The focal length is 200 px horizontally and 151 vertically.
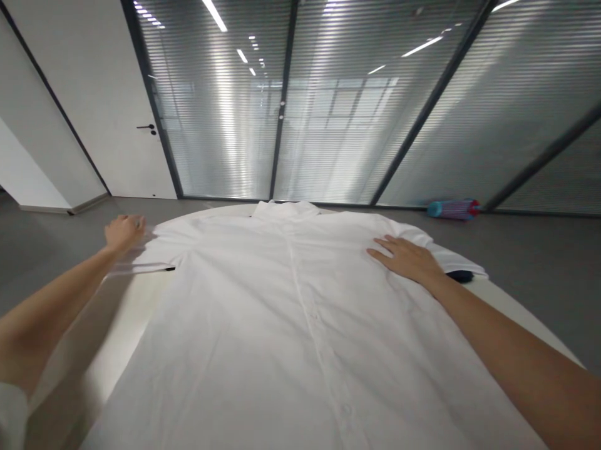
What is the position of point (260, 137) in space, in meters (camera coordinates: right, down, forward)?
(-0.995, -2.828, 4.748)

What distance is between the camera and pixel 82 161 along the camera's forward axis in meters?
1.550

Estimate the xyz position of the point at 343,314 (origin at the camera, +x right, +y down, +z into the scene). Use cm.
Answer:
(6.0, 18.5, 34.2)

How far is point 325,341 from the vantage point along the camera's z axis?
28.8 centimetres

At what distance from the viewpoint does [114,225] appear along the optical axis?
0.360 m

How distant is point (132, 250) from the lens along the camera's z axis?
37.2 centimetres

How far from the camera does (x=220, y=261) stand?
0.380 meters

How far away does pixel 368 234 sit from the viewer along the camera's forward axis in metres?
0.576

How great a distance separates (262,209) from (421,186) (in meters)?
2.326

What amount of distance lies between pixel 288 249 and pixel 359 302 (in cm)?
17.8

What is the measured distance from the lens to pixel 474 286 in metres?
0.494

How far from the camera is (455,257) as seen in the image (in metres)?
0.545

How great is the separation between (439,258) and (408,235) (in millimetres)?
89

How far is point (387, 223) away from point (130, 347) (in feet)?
2.036

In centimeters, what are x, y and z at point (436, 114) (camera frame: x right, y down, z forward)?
(124.2, -142.9, 242.4)

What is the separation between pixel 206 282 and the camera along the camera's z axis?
1.072 ft
